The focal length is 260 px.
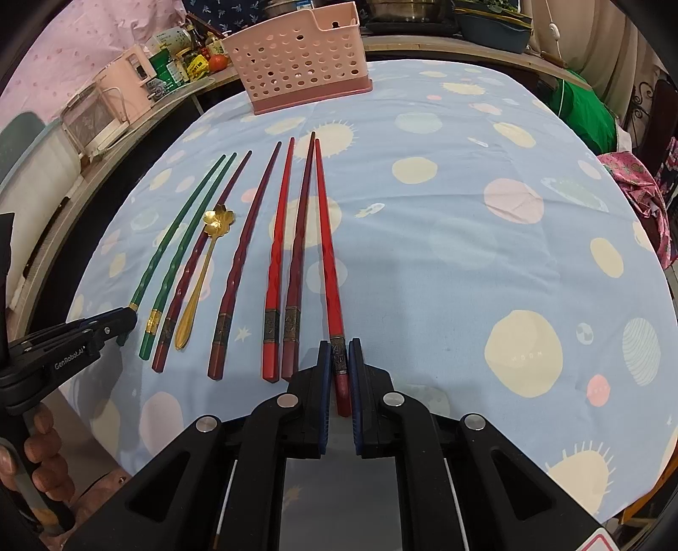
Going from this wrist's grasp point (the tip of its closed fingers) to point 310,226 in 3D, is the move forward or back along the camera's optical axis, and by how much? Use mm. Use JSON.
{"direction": "forward", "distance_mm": 45}

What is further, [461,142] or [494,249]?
[461,142]

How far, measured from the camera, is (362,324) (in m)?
0.13

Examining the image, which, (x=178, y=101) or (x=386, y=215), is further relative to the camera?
(x=178, y=101)

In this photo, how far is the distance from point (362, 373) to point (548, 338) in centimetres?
10.2

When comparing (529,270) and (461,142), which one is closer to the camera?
(529,270)

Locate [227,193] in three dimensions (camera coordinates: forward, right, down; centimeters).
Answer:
(22.1, -10.7, -8.6)

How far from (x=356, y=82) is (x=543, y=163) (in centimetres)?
26.0

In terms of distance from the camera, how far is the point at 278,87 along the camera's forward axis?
0.29 metres

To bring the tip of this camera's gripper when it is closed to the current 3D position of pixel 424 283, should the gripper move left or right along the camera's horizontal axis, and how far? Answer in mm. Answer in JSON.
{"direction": "right", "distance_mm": 44}

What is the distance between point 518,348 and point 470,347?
27 millimetres

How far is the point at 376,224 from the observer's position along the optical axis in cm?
16.3

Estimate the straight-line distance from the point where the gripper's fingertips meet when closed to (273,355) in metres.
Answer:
0.04

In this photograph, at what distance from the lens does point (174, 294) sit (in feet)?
0.56

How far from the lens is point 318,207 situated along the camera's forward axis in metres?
0.18

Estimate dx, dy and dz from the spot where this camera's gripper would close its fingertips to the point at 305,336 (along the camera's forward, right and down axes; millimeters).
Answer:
(6, -20, -9)

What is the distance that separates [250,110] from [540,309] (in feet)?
1.53

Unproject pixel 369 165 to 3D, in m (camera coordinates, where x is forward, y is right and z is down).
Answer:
(0.195, 0.023, -0.096)

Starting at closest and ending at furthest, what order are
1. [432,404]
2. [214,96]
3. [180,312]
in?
[432,404] → [180,312] → [214,96]

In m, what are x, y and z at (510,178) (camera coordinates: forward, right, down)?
(0.159, 0.130, -0.082)

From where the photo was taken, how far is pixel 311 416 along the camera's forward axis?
6.8 centimetres

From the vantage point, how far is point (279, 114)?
0.989 ft

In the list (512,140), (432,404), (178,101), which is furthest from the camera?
(178,101)

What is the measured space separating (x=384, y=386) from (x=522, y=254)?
11.7 cm

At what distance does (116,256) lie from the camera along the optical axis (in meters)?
0.23

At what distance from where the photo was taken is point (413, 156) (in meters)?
0.19

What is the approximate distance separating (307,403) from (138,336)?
0.17 m
